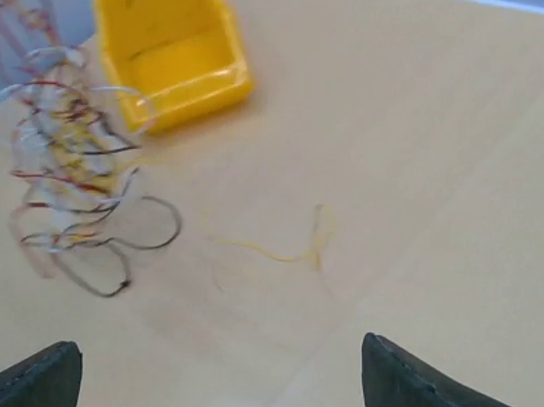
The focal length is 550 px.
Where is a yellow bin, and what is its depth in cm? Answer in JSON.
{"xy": [174, 42], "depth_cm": 59.8}
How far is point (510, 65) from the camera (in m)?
0.450
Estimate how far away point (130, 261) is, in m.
0.422
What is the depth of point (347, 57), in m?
0.511
